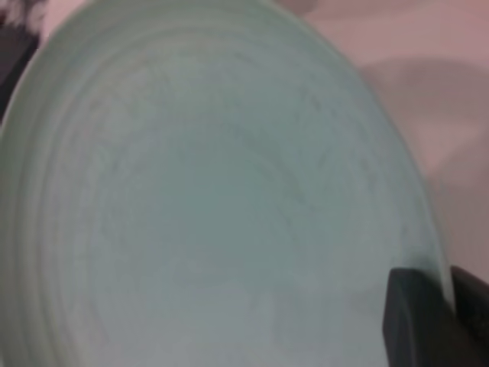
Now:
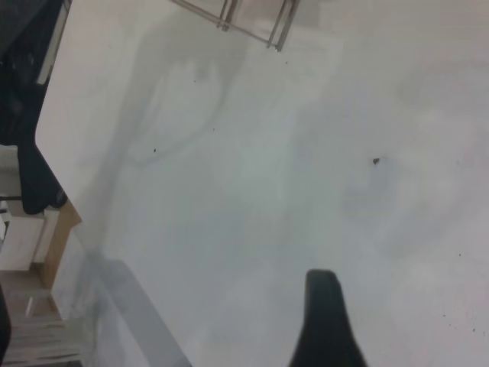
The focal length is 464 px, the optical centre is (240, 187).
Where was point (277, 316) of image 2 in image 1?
out of view
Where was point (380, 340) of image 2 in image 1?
out of view
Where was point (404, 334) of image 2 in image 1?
out of view
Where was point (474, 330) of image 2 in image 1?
out of view
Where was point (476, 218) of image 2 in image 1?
out of view
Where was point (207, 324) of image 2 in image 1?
out of view
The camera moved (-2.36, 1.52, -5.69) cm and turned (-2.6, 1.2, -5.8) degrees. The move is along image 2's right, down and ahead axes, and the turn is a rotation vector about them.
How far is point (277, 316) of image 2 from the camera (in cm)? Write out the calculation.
Match in image 1: out of view, so can't triangulate
Depth: about 34.6 cm
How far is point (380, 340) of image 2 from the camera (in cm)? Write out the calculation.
Match in image 1: out of view, so can't triangulate
Depth: about 28.2 cm
